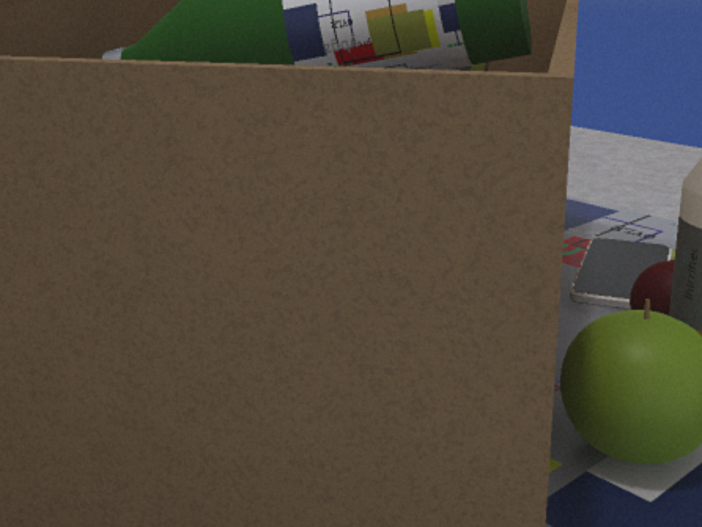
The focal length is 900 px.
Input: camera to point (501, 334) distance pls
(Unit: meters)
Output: 0.305
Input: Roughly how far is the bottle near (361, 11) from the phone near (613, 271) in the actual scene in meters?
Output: 0.296
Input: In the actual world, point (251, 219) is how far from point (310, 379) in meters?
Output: 0.062
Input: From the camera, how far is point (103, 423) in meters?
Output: 0.357
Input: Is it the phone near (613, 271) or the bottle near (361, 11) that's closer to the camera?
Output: bottle
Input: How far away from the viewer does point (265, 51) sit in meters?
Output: 0.606
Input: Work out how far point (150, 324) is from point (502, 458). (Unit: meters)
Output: 0.136
